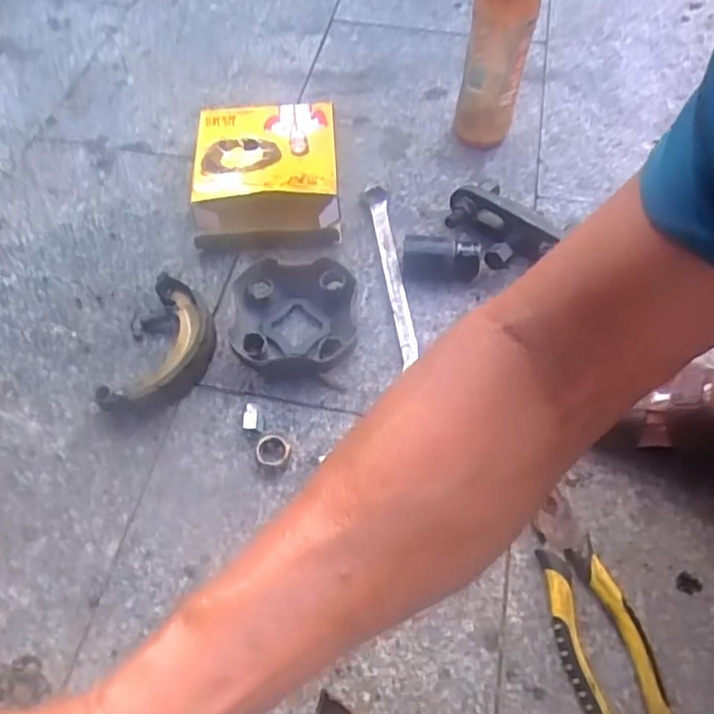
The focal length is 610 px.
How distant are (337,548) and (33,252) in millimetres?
567

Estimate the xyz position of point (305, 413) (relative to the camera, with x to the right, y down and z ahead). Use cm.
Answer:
(-4.6, 5.1, 54.7)

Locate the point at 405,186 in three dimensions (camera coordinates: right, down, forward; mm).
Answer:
(54, -188, 675)

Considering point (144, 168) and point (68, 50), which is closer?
point (144, 168)

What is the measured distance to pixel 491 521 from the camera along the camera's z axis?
0.24 m

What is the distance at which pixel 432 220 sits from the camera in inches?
26.10

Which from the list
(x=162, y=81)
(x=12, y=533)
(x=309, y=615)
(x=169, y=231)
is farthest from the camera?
(x=162, y=81)

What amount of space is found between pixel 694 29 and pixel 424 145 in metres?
0.44

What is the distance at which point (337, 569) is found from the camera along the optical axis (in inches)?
8.48

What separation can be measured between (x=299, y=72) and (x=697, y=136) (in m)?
0.67

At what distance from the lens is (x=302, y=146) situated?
681 millimetres

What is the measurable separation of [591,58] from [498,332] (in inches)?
27.35

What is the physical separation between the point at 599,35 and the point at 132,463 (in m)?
0.78

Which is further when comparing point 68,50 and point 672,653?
point 68,50

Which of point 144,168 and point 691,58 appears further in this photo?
point 691,58

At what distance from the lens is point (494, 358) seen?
24.0 cm

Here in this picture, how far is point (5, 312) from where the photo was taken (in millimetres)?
598

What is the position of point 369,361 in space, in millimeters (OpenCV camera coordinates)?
(12, 4, 571)

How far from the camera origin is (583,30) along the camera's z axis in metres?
0.80

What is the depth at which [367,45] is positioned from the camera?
80.4cm

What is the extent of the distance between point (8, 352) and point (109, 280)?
115 mm

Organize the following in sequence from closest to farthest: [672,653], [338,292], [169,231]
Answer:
[672,653]
[338,292]
[169,231]

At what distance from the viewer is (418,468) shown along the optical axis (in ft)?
0.74
